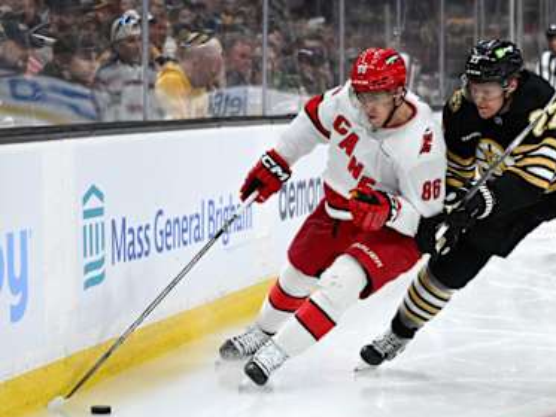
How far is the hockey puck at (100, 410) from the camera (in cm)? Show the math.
Opposite edges: (90, 410), (111, 410)
Physical size ≈ 5.7 cm
Size in the image = 111 - 90 = 21 px
Focal length ≈ 2810 px
Depth = focal length × physical size / size in the image = 2810 × 5.7 / 21 = 762.7 cm
